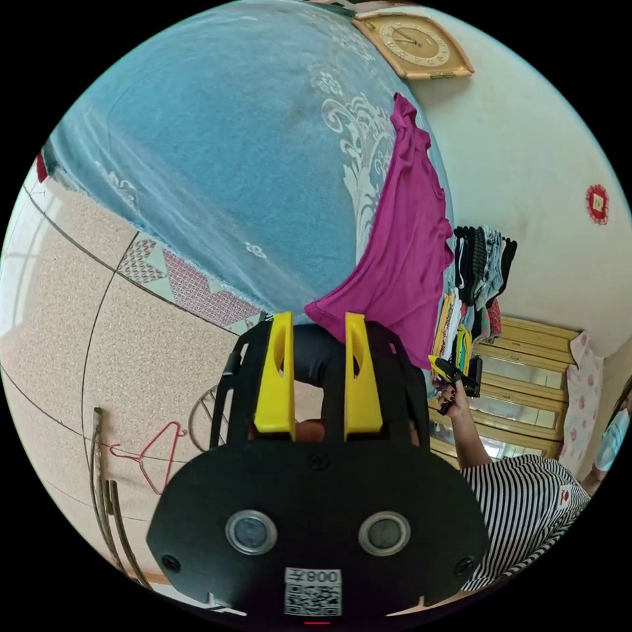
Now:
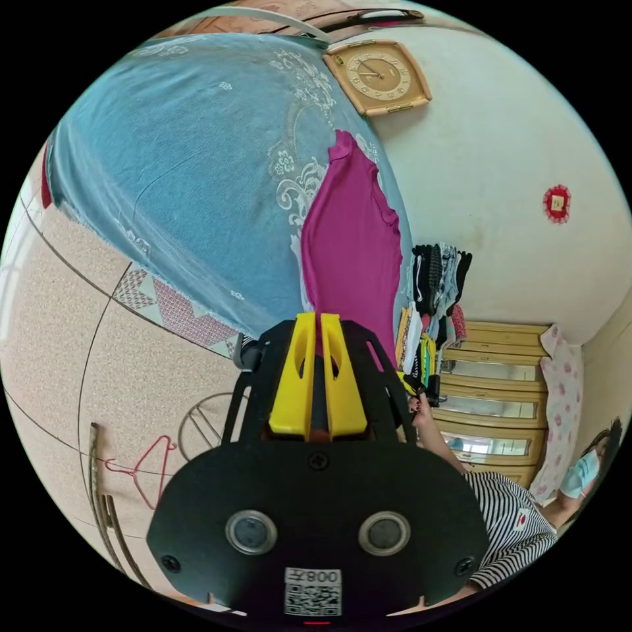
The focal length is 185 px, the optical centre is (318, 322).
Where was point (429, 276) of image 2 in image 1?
[473, 262]
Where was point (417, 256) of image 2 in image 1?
[459, 238]
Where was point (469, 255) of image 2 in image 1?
[514, 243]
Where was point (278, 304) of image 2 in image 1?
[320, 269]
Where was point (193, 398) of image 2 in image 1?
[207, 383]
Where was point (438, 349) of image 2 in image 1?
[472, 343]
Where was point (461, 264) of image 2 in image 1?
[506, 252]
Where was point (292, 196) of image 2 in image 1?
[342, 121]
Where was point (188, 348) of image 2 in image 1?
[202, 327]
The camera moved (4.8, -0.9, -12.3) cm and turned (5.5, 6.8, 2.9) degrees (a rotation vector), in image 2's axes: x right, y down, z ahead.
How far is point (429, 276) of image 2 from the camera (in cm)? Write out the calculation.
Same point in image 1: (473, 262)
Lens distortion: too large to triangulate
Estimated depth: about 107.6 cm
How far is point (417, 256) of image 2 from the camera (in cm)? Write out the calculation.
Same point in image 1: (459, 238)
Lens distortion: too large to triangulate
Estimated depth: about 120.5 cm
